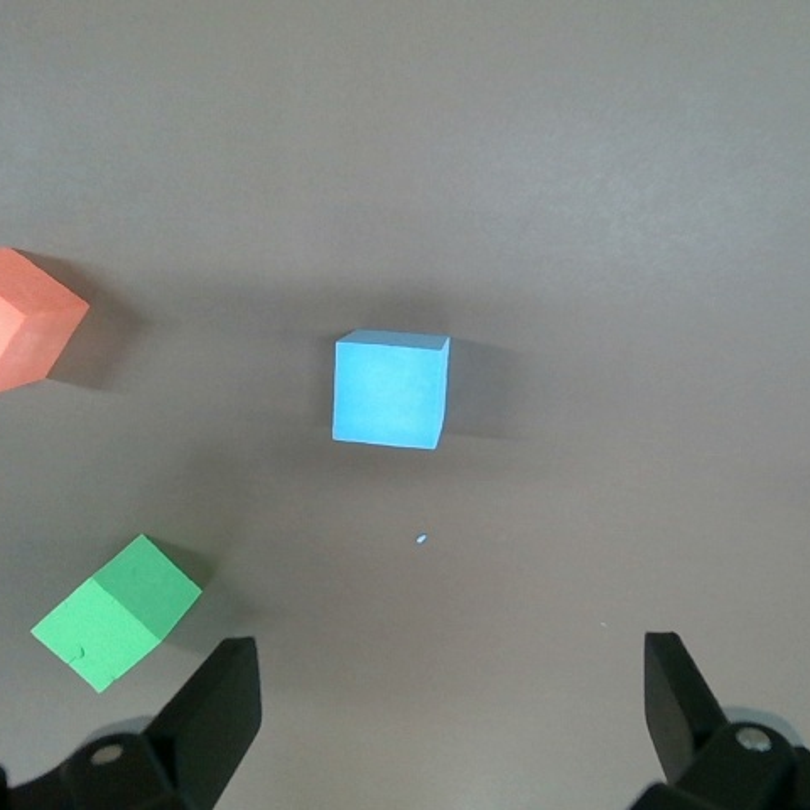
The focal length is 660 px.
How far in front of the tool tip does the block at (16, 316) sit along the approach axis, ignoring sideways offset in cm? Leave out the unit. 21
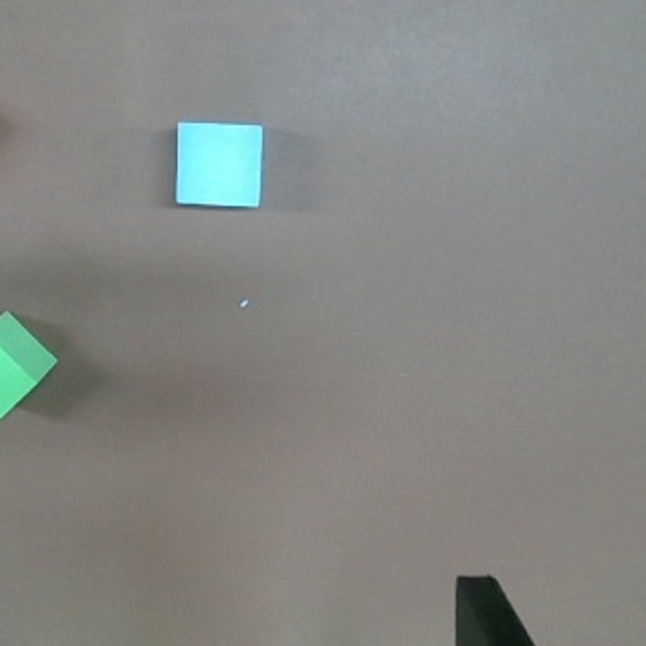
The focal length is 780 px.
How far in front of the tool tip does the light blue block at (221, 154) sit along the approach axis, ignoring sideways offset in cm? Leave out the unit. 42
